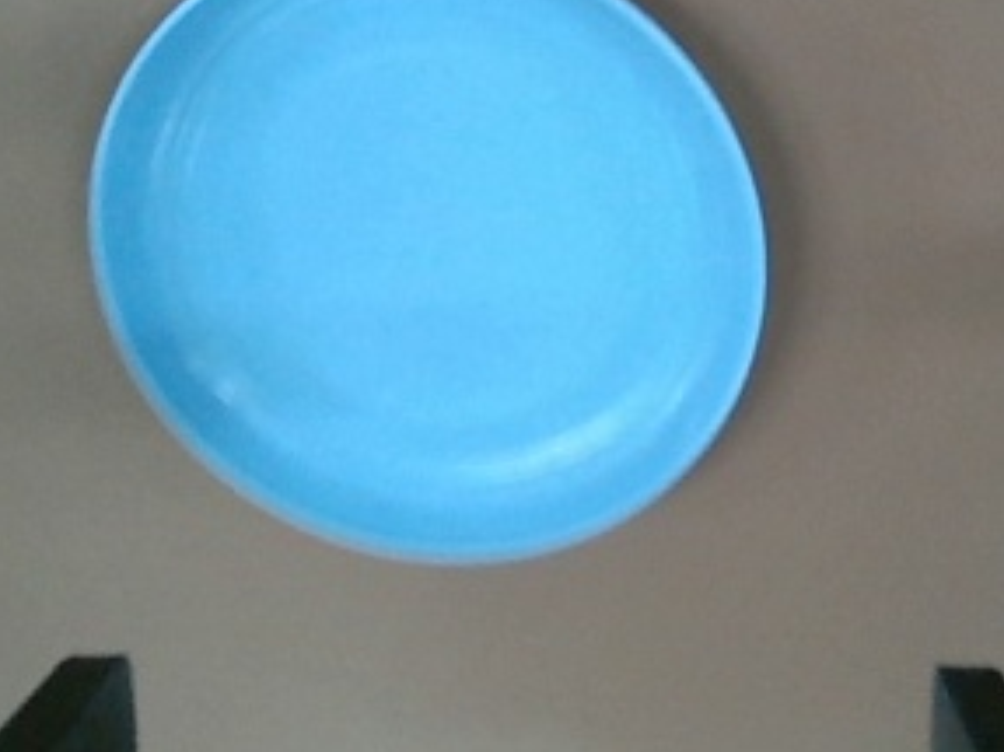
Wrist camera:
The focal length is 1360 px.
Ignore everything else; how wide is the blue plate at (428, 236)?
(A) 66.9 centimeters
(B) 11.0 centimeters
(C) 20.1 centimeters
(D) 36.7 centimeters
C
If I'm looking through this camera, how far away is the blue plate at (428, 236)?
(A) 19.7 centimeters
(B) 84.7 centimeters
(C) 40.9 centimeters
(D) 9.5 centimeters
C
